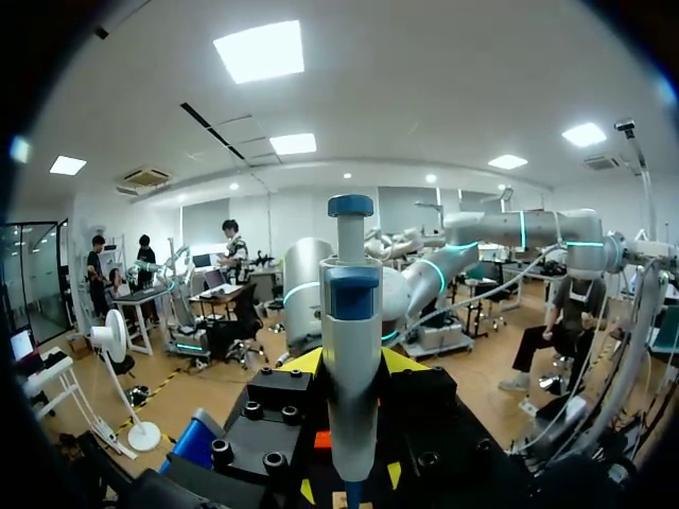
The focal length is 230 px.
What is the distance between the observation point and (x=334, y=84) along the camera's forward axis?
4.943ft

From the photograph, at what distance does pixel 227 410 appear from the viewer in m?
1.311

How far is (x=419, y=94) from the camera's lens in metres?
1.640

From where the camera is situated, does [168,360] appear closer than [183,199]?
Yes

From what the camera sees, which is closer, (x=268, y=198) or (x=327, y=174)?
(x=327, y=174)

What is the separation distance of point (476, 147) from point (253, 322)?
12.910 feet

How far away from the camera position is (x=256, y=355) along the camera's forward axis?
226.2 centimetres

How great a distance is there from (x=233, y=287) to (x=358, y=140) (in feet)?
8.348

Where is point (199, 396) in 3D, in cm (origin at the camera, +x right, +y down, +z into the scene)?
(-132.6, 115.7, 141.2)

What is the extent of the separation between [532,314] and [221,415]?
13.877 feet

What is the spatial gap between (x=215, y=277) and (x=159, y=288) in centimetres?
111.1

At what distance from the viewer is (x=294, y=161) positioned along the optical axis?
136.78 inches

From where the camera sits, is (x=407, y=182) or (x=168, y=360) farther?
(x=407, y=182)

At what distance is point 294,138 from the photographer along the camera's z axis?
2.516m

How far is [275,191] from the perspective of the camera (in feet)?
16.272

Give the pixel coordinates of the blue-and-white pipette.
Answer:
[350,330]

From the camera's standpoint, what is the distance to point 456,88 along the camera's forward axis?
55.91 inches

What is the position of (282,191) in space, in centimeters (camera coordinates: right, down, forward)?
(-158.9, -175.1, 497.0)
